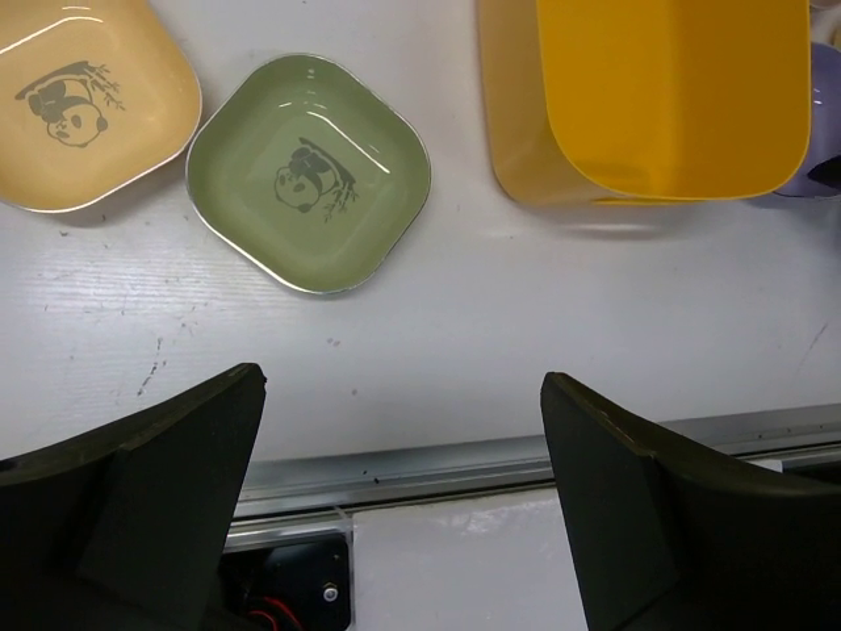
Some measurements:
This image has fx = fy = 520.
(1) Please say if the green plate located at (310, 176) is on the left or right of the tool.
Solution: Left
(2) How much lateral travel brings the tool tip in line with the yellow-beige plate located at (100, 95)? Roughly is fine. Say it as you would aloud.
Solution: Twenty-one centimetres left
